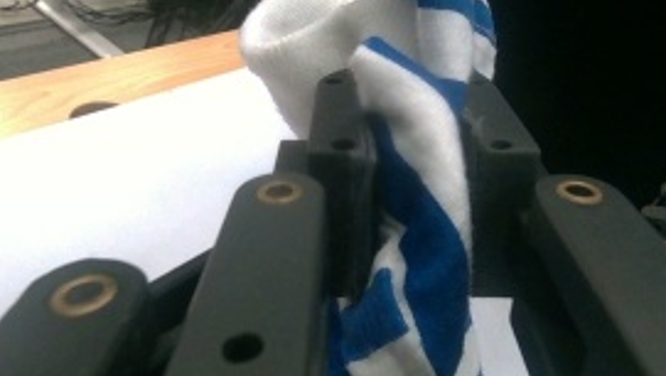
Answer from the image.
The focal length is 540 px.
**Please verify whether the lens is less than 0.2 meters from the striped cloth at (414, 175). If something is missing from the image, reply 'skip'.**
Yes

